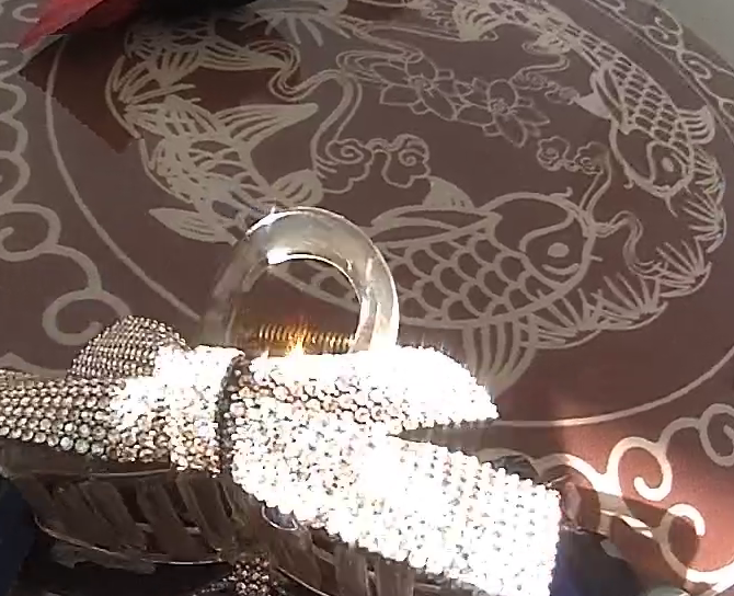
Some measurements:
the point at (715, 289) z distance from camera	19 cm
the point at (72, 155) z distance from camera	16 cm
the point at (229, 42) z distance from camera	20 cm
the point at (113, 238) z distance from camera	15 cm
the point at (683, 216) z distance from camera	21 cm
